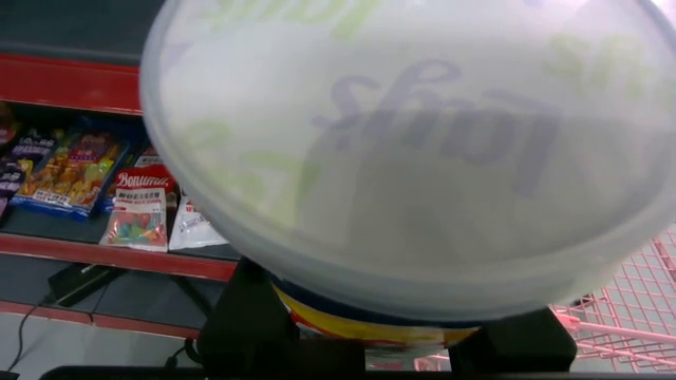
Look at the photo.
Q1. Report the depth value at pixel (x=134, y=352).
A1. Pixel (x=134, y=352) sits about 100.4 centimetres away.

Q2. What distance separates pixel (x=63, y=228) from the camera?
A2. Somewhere near 65.5 centimetres.

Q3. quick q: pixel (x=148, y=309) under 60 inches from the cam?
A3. Yes.

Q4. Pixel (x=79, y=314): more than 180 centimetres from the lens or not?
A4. No.

